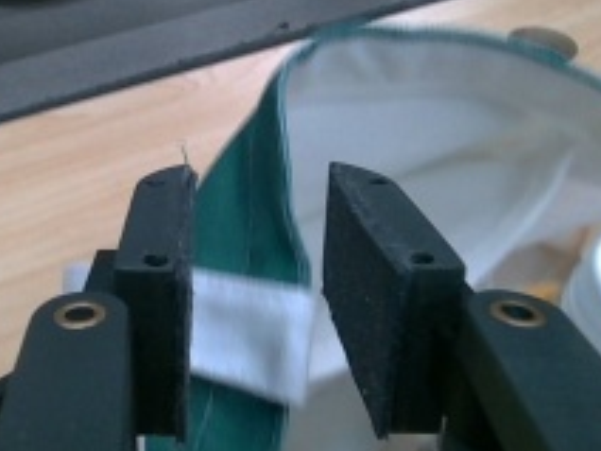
In camera coordinates, the point at x=151, y=103 has a depth of 41.9 centimeters.
Measured point to point, the point at x=72, y=131 and the point at x=537, y=316 are 37.4 centimeters apart.
From the lens, the point at x=137, y=78 is about 142.8 centimeters away.
Measured from the camera, the point at x=24, y=211 is 34.3 centimeters away.
